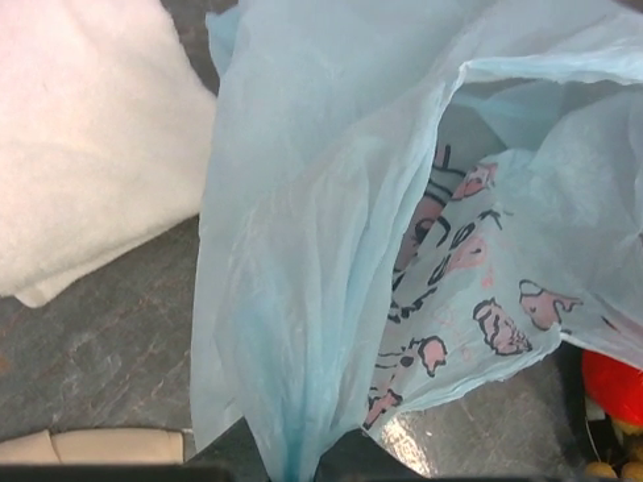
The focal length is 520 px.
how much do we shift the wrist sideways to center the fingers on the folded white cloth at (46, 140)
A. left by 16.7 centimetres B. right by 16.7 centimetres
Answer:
A.
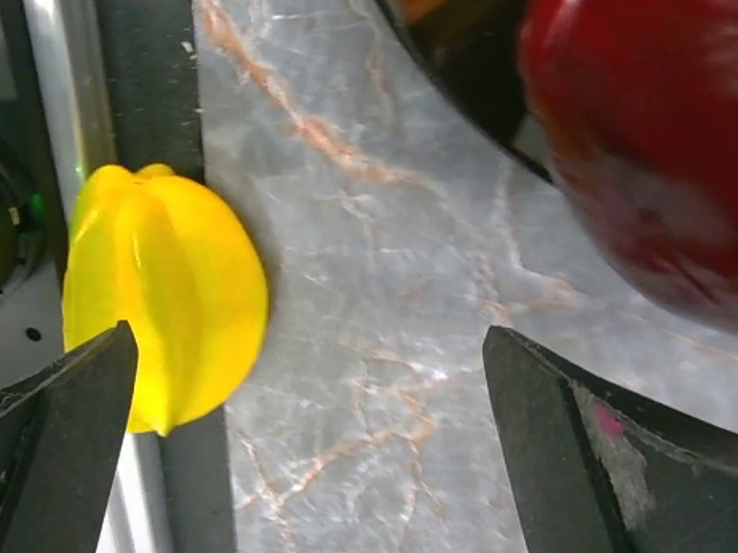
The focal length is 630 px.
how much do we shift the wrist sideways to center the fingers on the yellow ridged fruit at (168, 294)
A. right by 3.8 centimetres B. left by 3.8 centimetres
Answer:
B.
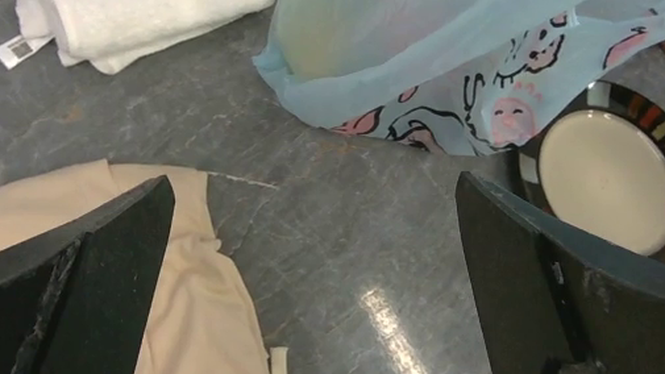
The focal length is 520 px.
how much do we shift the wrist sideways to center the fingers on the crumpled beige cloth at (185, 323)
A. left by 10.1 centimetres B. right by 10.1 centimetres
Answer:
A.
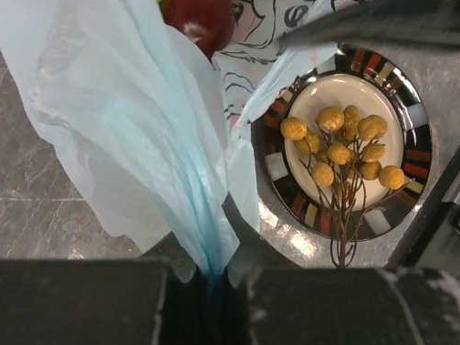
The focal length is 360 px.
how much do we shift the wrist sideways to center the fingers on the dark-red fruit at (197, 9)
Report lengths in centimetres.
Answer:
left by 1.7 centimetres
